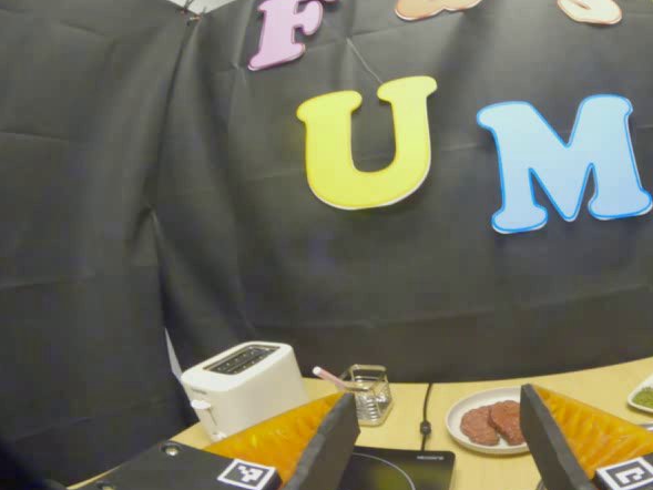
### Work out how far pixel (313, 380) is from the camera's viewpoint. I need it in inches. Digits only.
32.8

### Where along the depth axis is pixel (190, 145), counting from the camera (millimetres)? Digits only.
959

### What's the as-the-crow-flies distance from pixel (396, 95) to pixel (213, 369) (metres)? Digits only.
0.748

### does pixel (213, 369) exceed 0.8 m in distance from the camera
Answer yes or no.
No

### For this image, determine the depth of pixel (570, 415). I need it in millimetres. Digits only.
96

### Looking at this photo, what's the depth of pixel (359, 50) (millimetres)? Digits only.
797

